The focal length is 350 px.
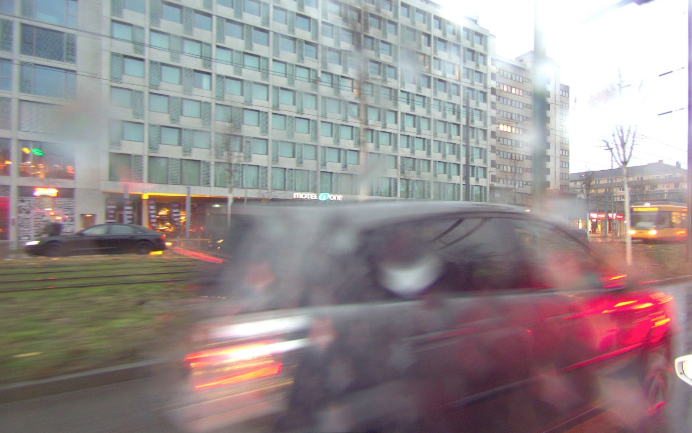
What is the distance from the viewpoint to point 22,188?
29.7m

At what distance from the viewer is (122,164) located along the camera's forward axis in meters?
31.7

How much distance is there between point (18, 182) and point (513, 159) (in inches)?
1560

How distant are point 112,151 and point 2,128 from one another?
789cm

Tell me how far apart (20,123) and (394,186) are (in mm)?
37556

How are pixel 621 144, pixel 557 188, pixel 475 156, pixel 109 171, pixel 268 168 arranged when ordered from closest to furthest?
pixel 621 144 → pixel 109 171 → pixel 268 168 → pixel 475 156 → pixel 557 188

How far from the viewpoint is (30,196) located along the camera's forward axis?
29.9 metres

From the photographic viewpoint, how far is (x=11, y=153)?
29.1 meters

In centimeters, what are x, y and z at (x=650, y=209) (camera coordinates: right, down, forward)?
(2427, -76, 2857)

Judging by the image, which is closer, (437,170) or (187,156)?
(187,156)

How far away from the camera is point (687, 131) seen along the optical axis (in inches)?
541

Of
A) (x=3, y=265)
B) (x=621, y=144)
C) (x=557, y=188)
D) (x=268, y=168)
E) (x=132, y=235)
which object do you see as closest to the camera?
(x=3, y=265)

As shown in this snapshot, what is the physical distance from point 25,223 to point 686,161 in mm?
43293

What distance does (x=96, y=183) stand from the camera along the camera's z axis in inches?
1260

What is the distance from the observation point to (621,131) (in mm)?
11243

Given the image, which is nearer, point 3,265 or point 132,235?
point 3,265

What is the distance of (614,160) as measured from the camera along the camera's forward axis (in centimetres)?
1155

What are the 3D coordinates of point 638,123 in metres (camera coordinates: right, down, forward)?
(9.28, -2.93, 11.38)

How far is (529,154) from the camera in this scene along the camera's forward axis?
28.5 feet

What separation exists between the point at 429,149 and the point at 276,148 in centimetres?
2192

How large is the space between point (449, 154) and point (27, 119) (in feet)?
154

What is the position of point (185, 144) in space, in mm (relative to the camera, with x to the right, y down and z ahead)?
(-15535, -6790, 33874)

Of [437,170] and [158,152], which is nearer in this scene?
[158,152]
